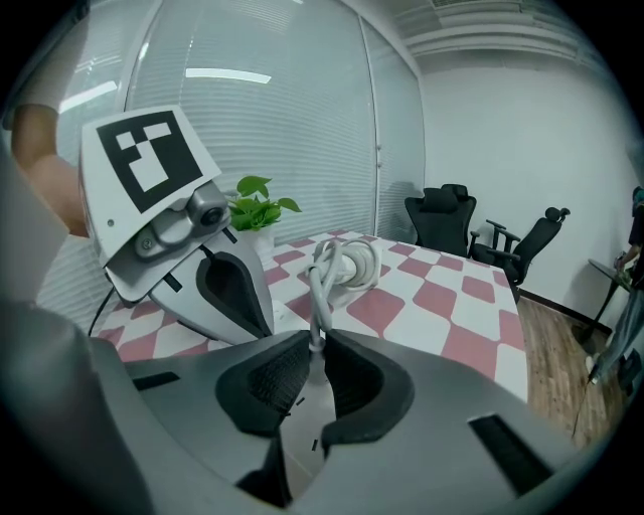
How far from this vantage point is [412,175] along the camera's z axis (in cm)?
118.8

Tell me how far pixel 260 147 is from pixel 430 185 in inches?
76.88

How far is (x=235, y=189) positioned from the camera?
0.395m

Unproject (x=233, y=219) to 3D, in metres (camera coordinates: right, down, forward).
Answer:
(-0.189, -0.074, 0.296)

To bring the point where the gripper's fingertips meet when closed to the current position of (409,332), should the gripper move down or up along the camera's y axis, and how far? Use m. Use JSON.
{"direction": "down", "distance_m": 0.042}

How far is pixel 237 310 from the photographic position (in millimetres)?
124

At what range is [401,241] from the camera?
4.461 feet

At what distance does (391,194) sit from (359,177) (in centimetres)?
40.8

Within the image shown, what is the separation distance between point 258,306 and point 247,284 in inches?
0.87

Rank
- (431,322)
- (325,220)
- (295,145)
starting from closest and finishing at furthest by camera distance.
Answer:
(431,322) → (295,145) → (325,220)

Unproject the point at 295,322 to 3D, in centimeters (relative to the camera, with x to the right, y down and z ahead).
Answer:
(-3.4, 8.8, 18.4)

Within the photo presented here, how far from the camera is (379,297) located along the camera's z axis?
0.224m

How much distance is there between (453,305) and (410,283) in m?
0.083

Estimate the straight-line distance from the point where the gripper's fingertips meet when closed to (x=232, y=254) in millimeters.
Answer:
86

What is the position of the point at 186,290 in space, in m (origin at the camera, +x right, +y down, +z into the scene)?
(-0.086, 0.023, 0.077)

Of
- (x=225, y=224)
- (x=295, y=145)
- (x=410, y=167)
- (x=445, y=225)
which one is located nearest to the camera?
(x=225, y=224)

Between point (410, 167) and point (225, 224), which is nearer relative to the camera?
point (225, 224)

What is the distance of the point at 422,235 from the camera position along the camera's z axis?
89.2 cm

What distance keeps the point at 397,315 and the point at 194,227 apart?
236 millimetres

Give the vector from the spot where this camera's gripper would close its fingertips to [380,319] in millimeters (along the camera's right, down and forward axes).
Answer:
(84, 32, 76)

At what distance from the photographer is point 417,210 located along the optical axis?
93.9cm

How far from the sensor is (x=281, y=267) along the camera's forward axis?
1.130 ft

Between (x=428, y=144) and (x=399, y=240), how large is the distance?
128.8 cm

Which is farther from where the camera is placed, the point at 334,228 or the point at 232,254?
the point at 334,228

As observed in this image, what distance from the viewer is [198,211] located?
78 millimetres

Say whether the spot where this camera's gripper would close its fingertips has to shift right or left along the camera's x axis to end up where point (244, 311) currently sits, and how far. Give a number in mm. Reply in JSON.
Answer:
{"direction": "left", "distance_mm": 63}

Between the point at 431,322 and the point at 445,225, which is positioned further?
the point at 445,225
